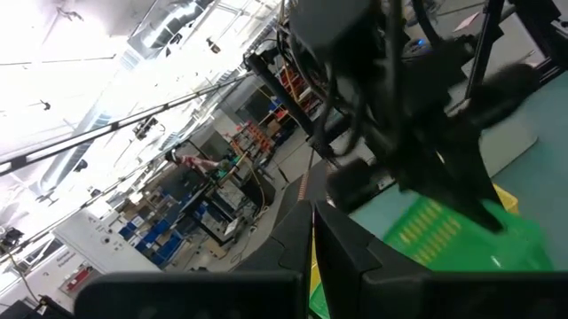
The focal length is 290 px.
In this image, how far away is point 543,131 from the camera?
48.6 cm

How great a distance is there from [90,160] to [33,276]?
174.2cm

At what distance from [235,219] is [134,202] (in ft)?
5.27

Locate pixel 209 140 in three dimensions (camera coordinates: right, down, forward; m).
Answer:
(-1.280, -0.367, 4.805)

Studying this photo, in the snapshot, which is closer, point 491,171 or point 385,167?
point 385,167

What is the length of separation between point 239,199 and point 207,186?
0.54m

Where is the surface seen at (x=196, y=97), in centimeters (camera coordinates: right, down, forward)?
(-150.3, -109.4, 479.4)

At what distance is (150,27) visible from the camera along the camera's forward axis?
341.7cm

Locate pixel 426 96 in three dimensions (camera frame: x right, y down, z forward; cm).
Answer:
(10.1, -4.8, 20.6)

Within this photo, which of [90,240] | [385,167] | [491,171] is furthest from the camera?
[90,240]

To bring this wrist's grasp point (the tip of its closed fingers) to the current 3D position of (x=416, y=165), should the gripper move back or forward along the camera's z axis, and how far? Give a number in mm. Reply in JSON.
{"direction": "forward", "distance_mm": 123}

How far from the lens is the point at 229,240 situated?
424.4 cm

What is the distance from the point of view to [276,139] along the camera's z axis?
4.88 metres

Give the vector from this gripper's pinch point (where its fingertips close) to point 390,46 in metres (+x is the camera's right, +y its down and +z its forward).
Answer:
(0.064, -0.101, 0.093)

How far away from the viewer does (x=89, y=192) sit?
14.228 ft

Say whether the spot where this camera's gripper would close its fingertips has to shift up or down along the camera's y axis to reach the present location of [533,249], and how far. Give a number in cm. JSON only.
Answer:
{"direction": "down", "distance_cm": 4.4}

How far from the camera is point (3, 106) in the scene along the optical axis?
2850 mm

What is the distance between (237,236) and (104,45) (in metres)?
2.96

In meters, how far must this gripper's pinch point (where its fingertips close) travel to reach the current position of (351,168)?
0.14

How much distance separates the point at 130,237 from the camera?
4.37 metres

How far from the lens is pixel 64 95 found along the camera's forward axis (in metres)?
3.36

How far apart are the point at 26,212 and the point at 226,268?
2.97 m

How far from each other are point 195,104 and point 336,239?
5108 mm

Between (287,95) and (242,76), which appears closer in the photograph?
(287,95)

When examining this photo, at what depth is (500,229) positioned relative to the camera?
0.21 metres

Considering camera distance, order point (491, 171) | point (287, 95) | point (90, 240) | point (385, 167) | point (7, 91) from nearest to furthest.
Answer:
point (385, 167) → point (491, 171) → point (287, 95) → point (7, 91) → point (90, 240)

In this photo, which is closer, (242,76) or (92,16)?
(92,16)
